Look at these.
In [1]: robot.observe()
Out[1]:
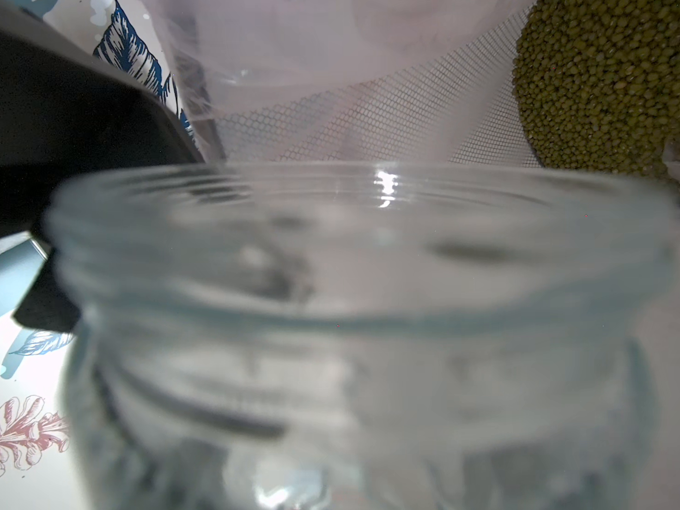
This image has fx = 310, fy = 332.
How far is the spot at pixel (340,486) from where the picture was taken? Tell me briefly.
18.2 centimetres, roughly.
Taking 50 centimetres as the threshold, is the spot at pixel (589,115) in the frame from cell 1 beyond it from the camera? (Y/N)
N
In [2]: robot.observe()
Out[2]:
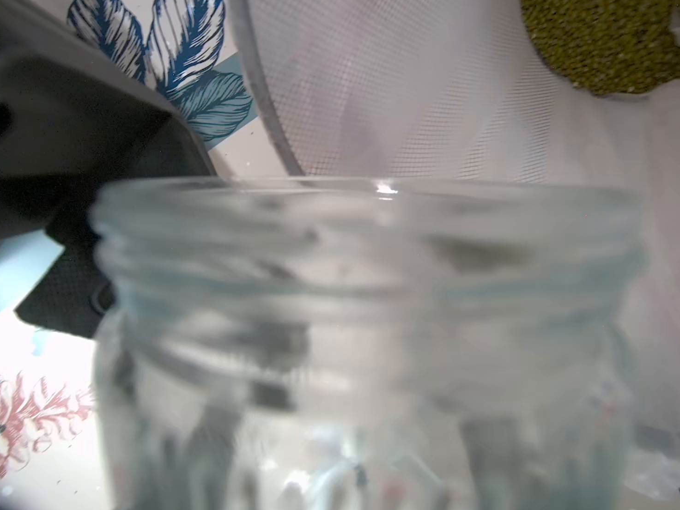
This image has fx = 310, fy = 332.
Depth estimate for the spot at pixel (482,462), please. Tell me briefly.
Depth: 8.7 centimetres.
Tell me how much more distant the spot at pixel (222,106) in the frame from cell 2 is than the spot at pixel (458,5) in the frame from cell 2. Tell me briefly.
Roughly 23.2 centimetres.
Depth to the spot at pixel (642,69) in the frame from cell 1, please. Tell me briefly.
Its depth is about 17.7 centimetres.
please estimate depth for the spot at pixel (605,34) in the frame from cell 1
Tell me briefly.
Somewhere near 17.9 centimetres.
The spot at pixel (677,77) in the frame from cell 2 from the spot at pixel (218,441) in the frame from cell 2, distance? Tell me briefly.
Around 35.7 centimetres.
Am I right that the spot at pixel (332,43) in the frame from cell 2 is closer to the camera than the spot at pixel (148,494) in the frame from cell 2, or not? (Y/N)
N
